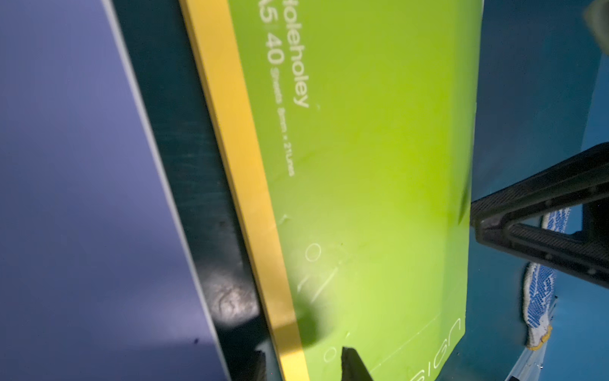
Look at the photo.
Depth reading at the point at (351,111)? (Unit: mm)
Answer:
Roughly 96 mm from the viewpoint.
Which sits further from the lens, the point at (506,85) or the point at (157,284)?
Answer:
The farther one is the point at (506,85).
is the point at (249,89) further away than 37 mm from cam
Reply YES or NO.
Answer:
YES
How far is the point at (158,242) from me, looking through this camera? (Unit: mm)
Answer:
The depth is 66 mm.
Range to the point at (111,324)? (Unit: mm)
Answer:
The camera is 63 mm from the point at (111,324).
